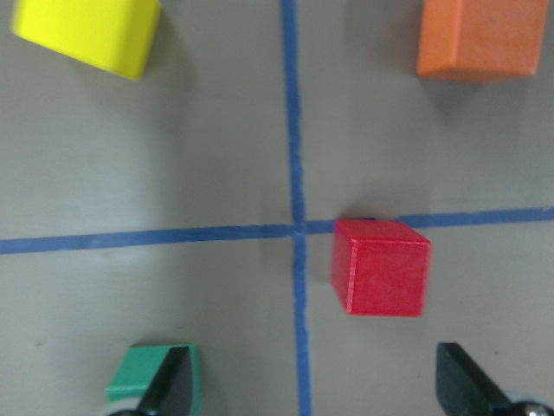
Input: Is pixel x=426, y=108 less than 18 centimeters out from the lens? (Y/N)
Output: N.
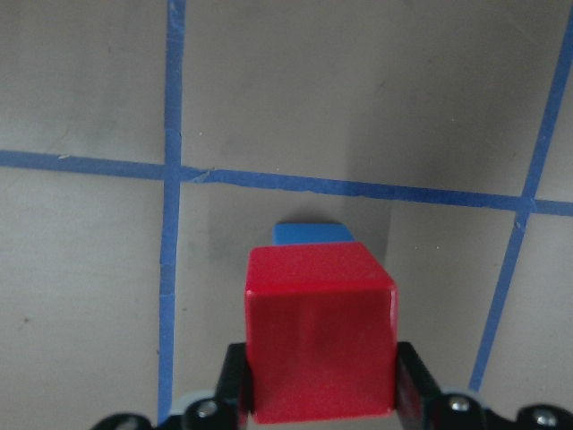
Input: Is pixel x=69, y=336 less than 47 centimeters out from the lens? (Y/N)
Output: Y.
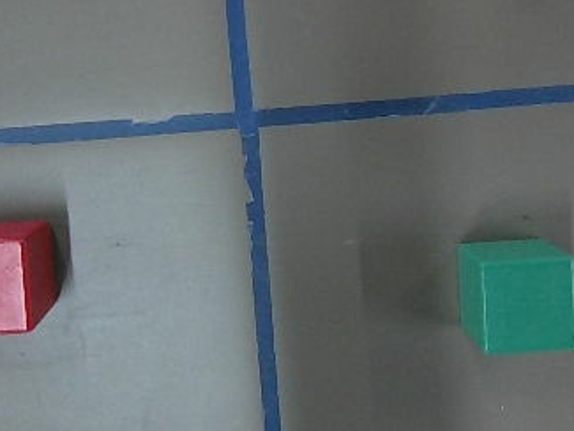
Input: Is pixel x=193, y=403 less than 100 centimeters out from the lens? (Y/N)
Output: Y.
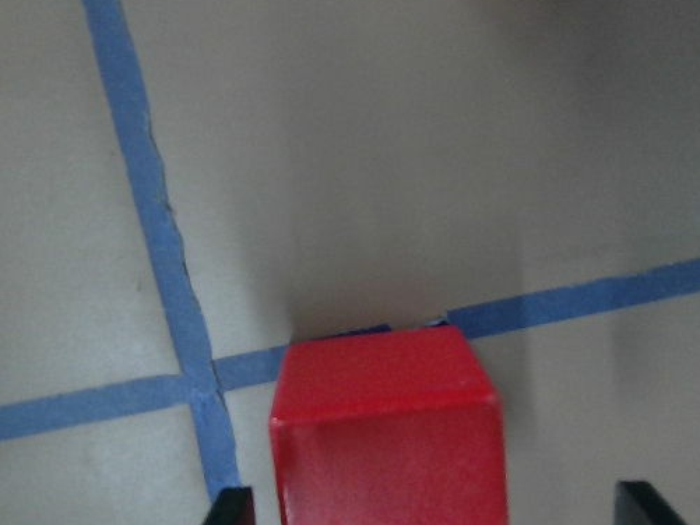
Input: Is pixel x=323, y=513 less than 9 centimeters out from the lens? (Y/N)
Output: N.
